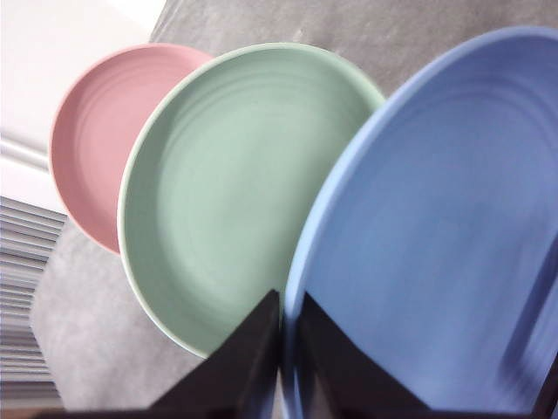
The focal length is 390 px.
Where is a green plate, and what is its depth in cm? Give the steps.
Position in the image: (235, 153)
Edge pixels: (154, 320), (299, 45)
Span in the image = sqrt((299 - 154)^2 + (320 - 45)^2) = 311 px
Real span ≈ 17.6 cm
Depth = focal length * real span / span in the image = 390 * 17.6 / 311 = 22.1 cm
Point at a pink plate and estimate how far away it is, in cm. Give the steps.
Position in the image: (107, 106)
Edge pixels: (71, 216), (154, 44)
Span in the image = sqrt((154 - 71)^2 + (216 - 44)^2) = 191 px
Real span ≈ 16.4 cm
Depth = focal length * real span / span in the image = 390 * 16.4 / 191 = 33.5 cm
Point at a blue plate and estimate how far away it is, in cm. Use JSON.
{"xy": [427, 250], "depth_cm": 16.0}
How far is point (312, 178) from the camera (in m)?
0.27
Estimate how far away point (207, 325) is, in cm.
24.1
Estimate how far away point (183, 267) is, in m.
0.24
